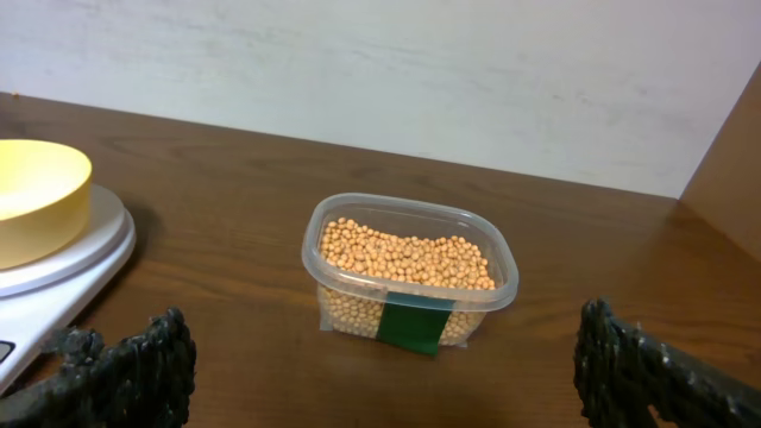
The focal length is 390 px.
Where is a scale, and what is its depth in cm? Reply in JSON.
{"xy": [49, 287], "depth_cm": 26.4}
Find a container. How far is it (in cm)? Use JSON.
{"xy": [352, 291], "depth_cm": 24.9}
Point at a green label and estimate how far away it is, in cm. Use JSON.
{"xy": [410, 327], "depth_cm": 27.7}
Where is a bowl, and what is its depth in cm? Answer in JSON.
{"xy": [45, 168], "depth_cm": 30.6}
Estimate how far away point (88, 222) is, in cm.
30.1
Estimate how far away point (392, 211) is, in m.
0.34
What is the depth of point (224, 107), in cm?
58.5
